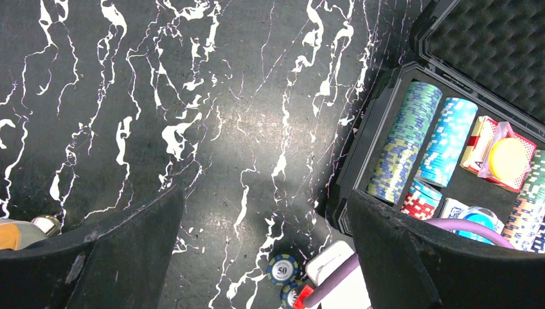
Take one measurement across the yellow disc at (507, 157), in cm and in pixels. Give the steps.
Real size ~ 4.9 cm
Edge pixels: (505, 138), (510, 180)
Apparent size = sqrt((510 - 505)**2 + (180 - 138)**2) = 42 px
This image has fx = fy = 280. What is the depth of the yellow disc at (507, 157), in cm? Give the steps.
Distance from the camera = focal length * real size / apparent size = 280 * 4.9 / 42 = 32.7 cm
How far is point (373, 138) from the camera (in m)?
0.305
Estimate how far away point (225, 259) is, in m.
0.332
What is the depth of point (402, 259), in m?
0.087
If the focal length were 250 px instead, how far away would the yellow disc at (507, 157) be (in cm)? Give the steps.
Distance from the camera = focal length * real size / apparent size = 250 * 4.9 / 42 = 29.2 cm
